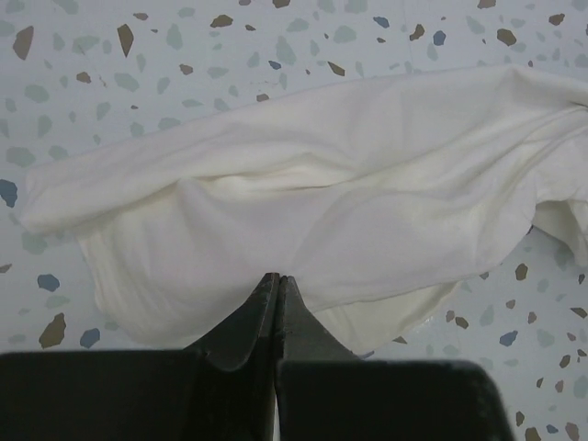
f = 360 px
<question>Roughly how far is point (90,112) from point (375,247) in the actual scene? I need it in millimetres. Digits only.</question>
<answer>239</answer>
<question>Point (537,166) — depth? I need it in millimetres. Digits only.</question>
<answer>273</answer>
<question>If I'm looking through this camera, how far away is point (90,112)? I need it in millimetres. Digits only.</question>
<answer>276</answer>
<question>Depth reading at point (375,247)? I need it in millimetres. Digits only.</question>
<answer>241</answer>
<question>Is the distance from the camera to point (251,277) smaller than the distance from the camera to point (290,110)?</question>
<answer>Yes.</answer>
